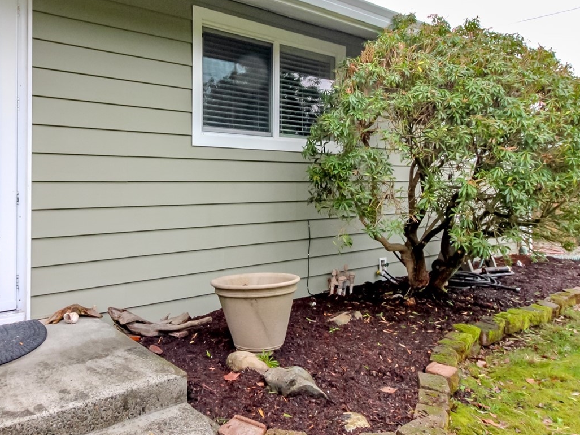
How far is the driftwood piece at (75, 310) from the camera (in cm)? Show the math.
Opposite edges: (39, 320), (99, 312)
True size ~ 38.0 cm
Size in pixels = sqrt((99 - 39)**2 + (320 - 312)**2) = 61 px
Focal length ~ 450 px
Distance = focal length * true size / size in pixels = 450 * 38.0 / 61 = 280.3 cm
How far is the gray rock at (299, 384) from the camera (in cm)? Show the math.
Opposite edges: (263, 375), (327, 399)
True size ~ 35.2 cm
Size in pixels = sqrt((327 - 263)**2 + (399 - 375)**2) = 68 px
Distance = focal length * true size / size in pixels = 450 * 35.2 / 68 = 232.9 cm
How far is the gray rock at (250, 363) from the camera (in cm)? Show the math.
Opposite edges: (226, 363), (269, 367)
True size ~ 24.7 cm
Size in pixels = sqrt((269 - 226)**2 + (367 - 363)**2) = 43 px
Distance = focal length * true size / size in pixels = 450 * 24.7 / 43 = 258.5 cm
